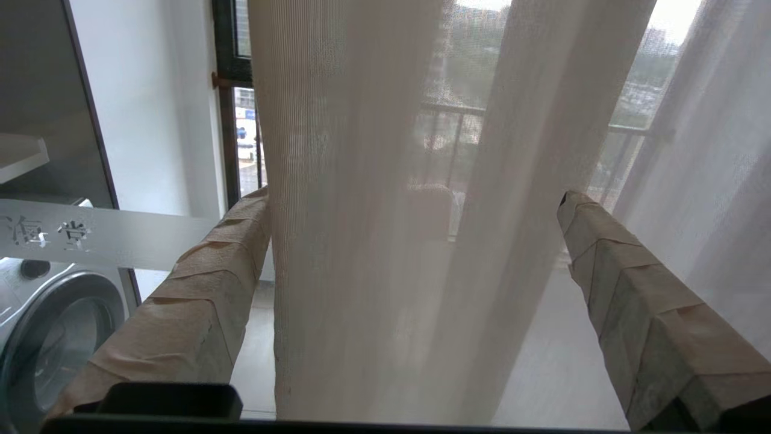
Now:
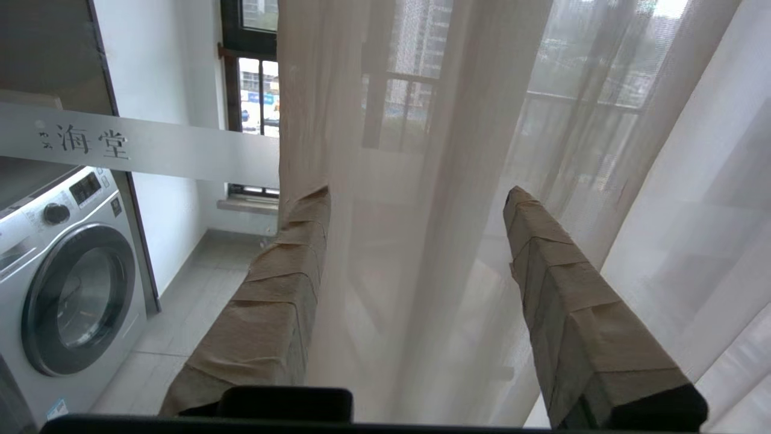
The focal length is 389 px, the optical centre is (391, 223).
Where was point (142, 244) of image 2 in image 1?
[132, 287]
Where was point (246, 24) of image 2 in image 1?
[241, 52]
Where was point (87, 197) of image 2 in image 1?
hidden
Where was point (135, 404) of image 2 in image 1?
out of view
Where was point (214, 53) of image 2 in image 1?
[208, 83]
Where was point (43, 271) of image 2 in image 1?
[18, 332]
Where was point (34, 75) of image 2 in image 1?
[15, 117]
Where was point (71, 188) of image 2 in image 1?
hidden
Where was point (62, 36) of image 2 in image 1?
[45, 76]
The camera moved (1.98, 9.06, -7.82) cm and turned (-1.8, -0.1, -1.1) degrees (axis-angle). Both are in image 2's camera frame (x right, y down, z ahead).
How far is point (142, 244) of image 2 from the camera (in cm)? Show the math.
In image 1: (132, 287)
Lens distortion: small
Corrected for the turn = (132, 287) rotated by (1.8, 0.1, 1.1) degrees = (133, 270)
Shift in y = 270 - 244 = 26 px
Pixels from centre = 270 - 223 = 47 px
Depth = (focal length × move down - pixels from centre × move ahead) / shift = (389 × 9.06 - 47 × (-7.82)) / 26 = (3524.34 - (-367.54)) / 26 = 3891.88 / 26 = 149.7 cm
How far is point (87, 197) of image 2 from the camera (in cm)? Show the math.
In image 1: hidden, so can't triangulate
Depth ≈ 117.8 cm
